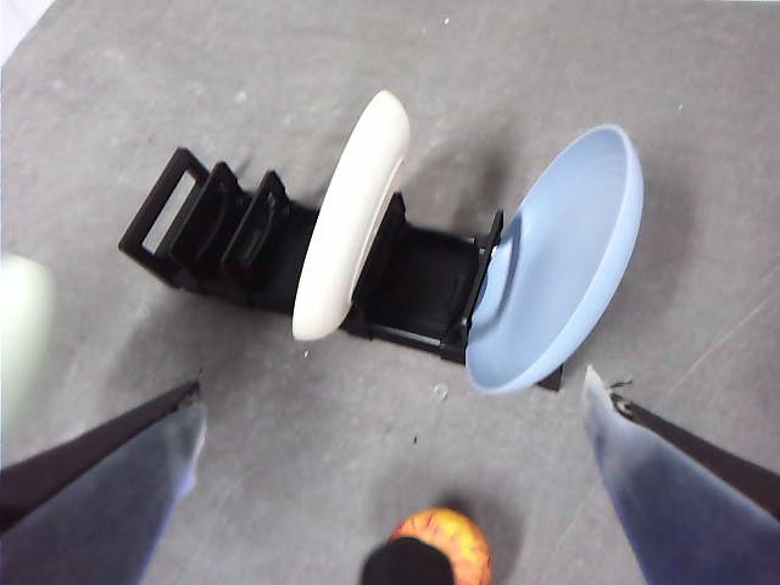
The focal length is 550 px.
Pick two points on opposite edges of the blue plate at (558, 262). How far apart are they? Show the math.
True size ~ 18.3 cm
Edges: (487, 392), (628, 138)
Size in the image = sqrt((628 - 487)**2 + (392 - 138)**2) = 291 px
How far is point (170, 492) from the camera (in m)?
0.11
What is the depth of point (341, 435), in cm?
45.9
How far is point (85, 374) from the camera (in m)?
0.54
